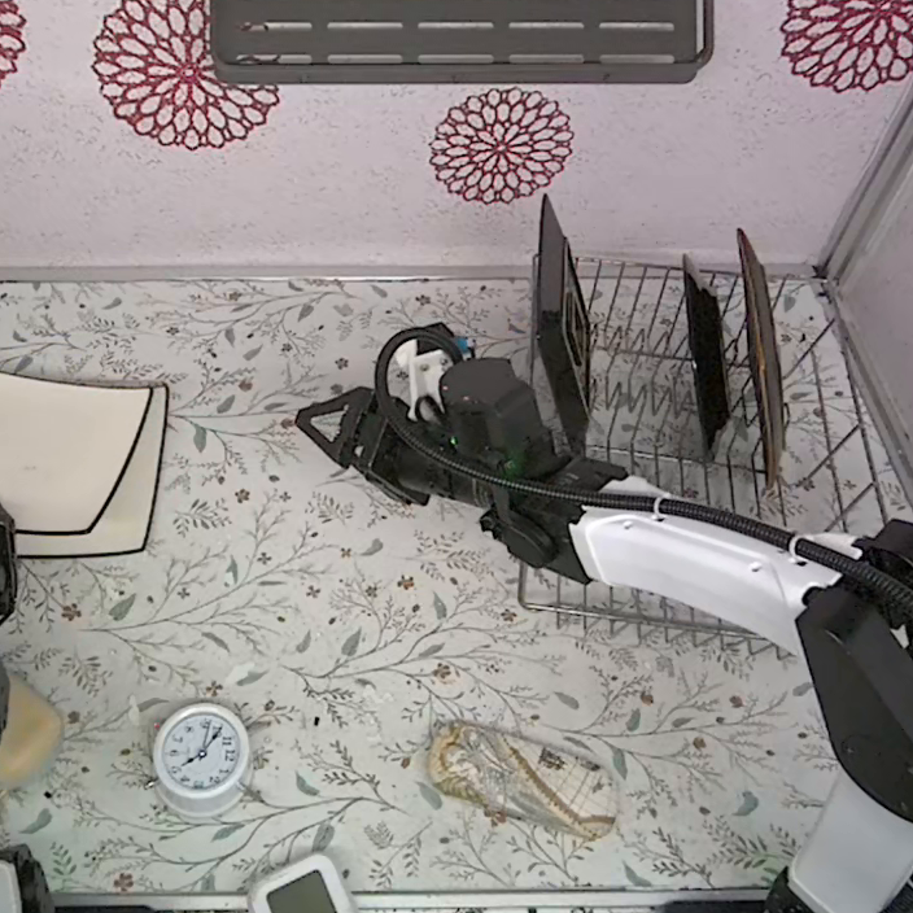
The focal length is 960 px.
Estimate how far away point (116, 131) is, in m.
1.112
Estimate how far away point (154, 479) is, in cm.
102.9
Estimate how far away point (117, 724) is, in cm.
87.9
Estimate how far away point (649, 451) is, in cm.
104.4
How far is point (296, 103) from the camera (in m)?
1.097
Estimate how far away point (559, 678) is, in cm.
90.8
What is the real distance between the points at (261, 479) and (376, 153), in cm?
40.9
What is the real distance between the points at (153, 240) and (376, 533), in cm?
49.5
